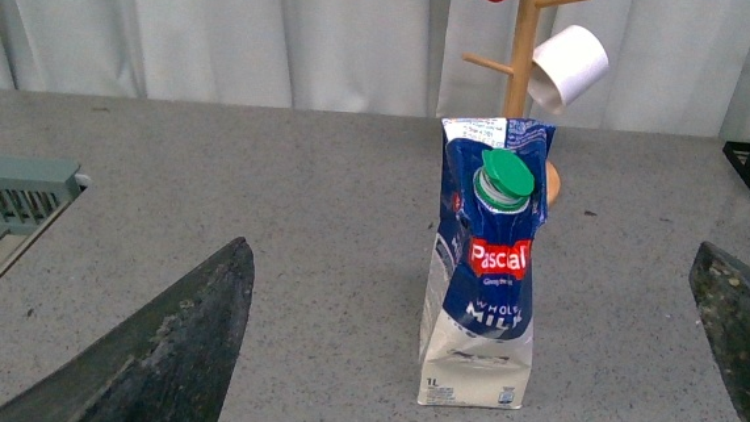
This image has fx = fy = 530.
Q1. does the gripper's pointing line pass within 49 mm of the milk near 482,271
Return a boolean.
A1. False

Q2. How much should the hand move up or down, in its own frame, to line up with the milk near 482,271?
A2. Down by 118 mm

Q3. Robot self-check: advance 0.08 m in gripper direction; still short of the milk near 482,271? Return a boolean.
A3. True

